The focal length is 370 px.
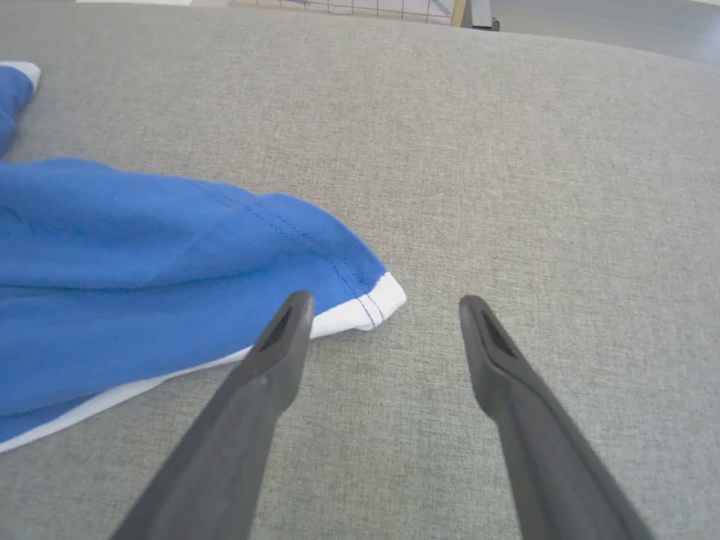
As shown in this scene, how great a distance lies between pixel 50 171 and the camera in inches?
6.29

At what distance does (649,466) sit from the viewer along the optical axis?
0.152 m

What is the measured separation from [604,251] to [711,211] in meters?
0.081

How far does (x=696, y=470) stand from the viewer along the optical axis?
5.97 inches

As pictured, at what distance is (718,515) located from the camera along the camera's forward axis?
14.6 cm

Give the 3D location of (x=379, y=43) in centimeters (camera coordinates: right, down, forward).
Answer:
(1.4, -16.2, 26.2)

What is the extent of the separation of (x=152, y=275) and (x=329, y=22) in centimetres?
23.9

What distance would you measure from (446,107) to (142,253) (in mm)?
189

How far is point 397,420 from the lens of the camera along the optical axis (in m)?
0.157

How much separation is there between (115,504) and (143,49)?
27.3cm

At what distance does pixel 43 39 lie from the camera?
262mm

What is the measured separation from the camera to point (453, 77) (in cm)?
24.5

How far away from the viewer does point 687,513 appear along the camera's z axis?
0.479 feet

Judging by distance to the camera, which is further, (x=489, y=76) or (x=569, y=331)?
(x=489, y=76)

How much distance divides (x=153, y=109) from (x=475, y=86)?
0.205 metres

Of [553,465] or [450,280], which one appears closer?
[553,465]

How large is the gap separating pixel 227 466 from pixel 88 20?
0.355 meters

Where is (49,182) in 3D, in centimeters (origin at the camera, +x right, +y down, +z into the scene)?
(-13.1, -3.7, 15.6)

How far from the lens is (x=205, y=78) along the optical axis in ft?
0.785

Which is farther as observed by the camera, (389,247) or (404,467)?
(389,247)

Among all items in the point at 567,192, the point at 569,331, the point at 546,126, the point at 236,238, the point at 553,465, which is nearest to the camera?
the point at 553,465

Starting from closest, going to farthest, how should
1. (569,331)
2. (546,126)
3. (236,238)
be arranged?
(236,238) < (569,331) < (546,126)

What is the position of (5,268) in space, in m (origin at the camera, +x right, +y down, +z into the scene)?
(-0.156, -0.001, 0.163)
